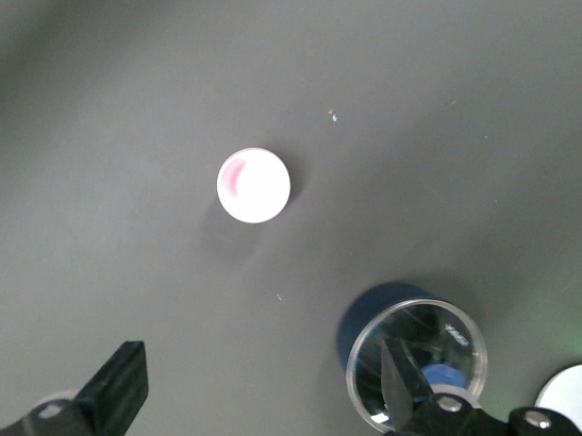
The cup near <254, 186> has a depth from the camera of 48 cm.
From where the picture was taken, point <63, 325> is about 50 cm away.
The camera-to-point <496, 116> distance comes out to 55 cm.
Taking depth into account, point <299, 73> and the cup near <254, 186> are 15 cm apart.
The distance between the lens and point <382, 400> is 50 cm.
